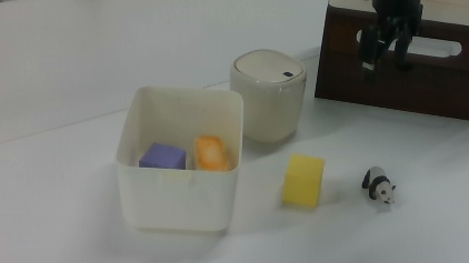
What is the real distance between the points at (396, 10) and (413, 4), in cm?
2.9
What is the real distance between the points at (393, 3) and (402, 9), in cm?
1.6
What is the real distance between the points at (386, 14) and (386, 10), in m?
0.007
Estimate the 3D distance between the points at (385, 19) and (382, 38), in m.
0.037
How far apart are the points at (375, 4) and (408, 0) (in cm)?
5.4
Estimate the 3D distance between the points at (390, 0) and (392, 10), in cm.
1.6
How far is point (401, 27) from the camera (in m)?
1.084
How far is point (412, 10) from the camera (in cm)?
103.3
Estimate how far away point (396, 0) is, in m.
1.017
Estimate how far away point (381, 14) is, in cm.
104.0
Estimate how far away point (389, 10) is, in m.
1.029
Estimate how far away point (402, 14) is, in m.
1.030
